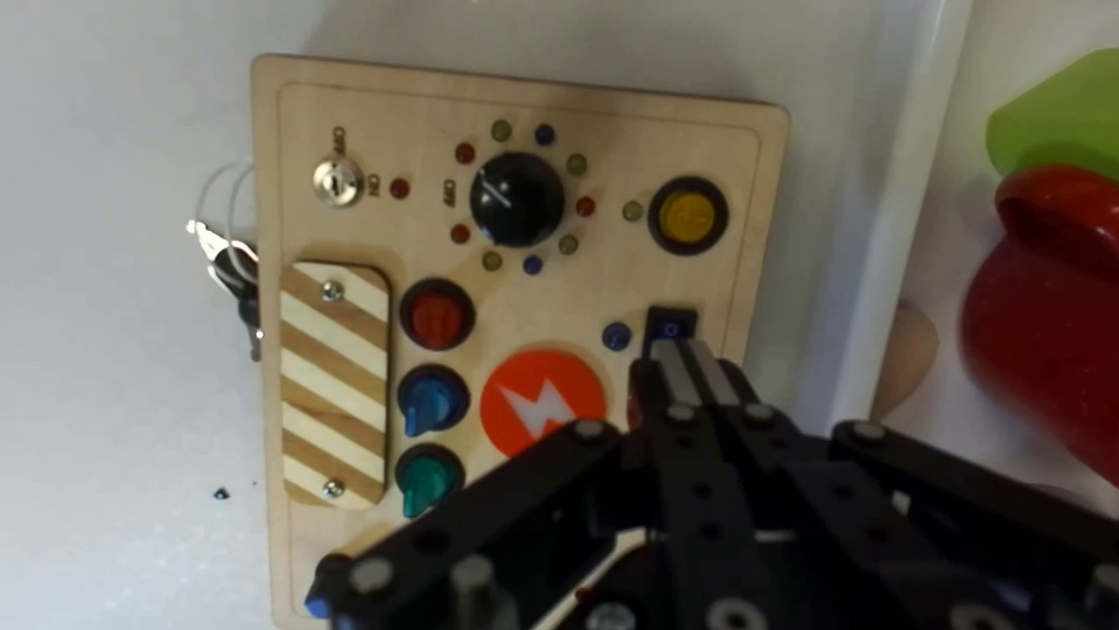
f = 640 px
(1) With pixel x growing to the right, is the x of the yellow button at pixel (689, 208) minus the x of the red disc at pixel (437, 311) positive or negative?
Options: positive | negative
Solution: positive
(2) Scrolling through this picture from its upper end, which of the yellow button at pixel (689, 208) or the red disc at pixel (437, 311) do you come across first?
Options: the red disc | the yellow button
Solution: the yellow button
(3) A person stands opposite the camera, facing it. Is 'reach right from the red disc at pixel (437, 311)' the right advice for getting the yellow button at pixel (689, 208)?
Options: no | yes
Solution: no
